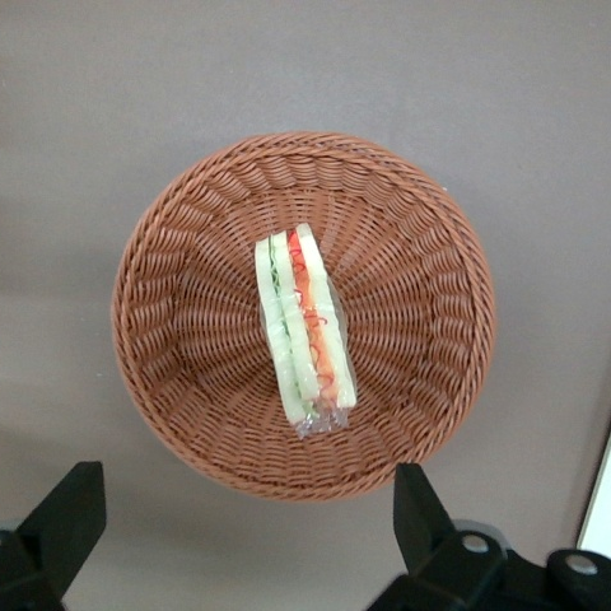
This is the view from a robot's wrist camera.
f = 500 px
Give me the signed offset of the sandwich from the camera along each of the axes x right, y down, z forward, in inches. 0.5, 0.5, 13.3
